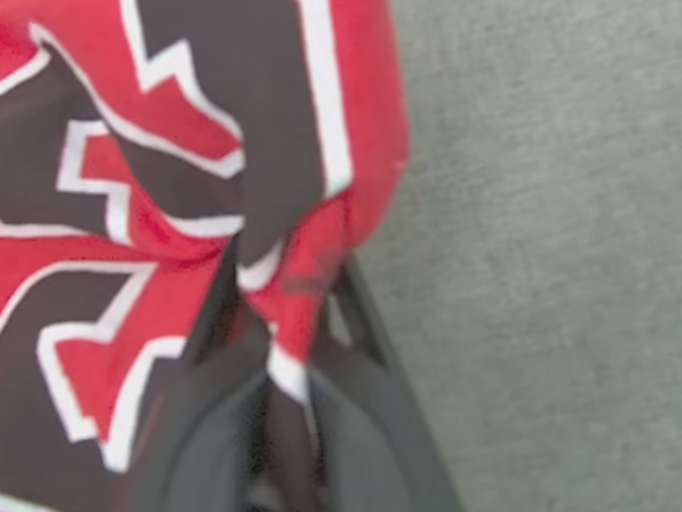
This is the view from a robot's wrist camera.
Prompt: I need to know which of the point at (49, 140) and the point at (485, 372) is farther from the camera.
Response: the point at (485, 372)

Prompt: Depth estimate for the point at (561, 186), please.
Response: 17.7 centimeters

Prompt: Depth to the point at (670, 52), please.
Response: 18.1 centimeters

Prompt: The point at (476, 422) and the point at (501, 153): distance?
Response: 6.0 centimeters

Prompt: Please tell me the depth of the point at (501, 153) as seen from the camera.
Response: 17.8 centimeters

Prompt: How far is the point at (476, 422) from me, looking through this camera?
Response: 17.2 centimeters

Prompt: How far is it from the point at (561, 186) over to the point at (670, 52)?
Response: 4.1 centimeters

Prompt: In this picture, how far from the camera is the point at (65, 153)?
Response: 11.3 centimeters

